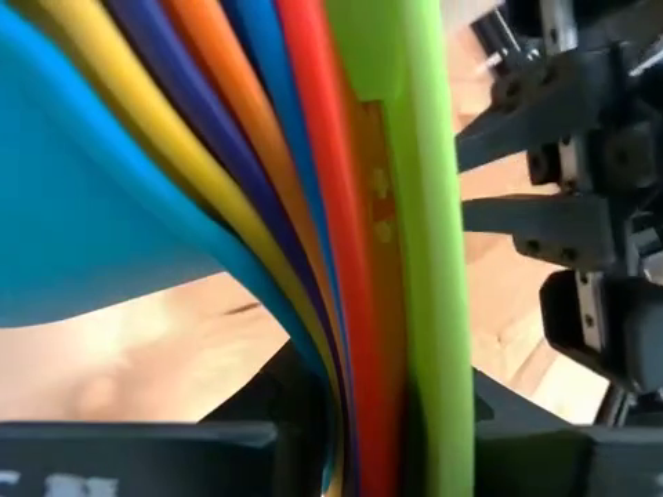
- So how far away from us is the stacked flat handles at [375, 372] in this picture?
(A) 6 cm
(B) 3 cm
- A
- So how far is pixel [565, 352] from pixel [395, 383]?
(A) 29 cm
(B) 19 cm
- B
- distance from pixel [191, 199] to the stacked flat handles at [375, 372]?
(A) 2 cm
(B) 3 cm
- B
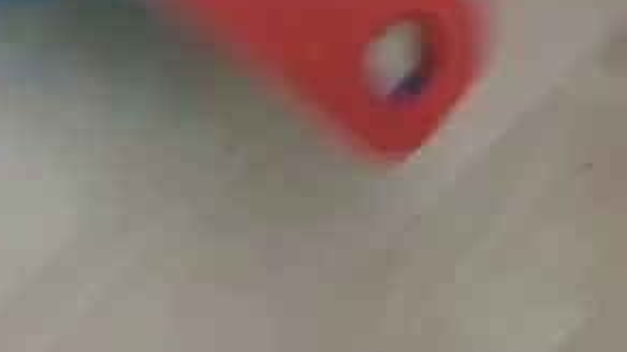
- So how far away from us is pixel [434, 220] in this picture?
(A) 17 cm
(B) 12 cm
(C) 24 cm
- A
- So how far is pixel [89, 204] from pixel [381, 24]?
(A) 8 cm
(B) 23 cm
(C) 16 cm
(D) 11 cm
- A
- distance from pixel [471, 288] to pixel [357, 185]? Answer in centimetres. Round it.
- 4 cm.
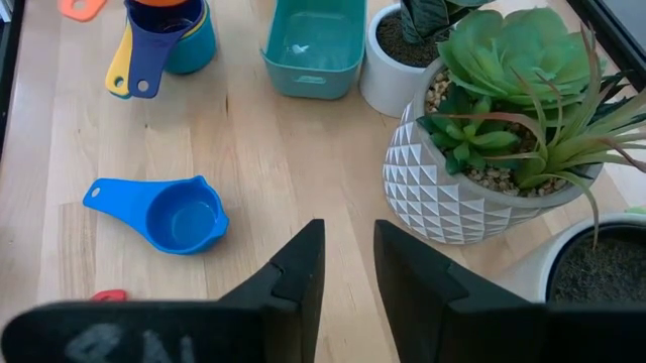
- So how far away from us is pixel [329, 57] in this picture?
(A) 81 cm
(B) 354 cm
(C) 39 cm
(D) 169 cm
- C
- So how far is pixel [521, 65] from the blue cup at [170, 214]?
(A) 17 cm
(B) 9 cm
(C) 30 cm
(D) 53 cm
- C
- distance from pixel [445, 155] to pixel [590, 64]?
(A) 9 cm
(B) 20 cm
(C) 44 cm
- A
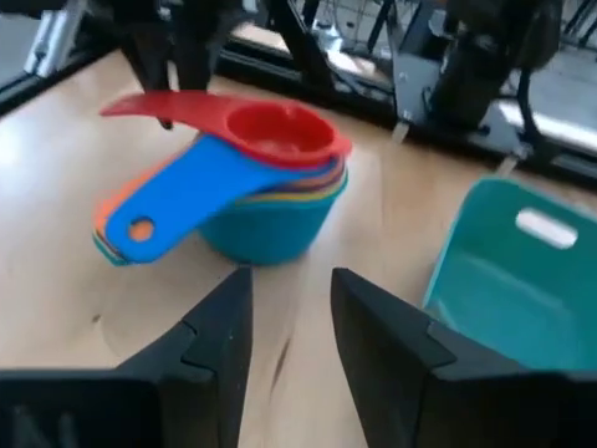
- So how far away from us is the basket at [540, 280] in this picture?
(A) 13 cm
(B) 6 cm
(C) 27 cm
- C
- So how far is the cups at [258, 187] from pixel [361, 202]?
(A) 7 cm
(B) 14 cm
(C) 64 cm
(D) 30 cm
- B
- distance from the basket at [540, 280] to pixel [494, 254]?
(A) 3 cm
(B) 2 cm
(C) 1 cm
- A
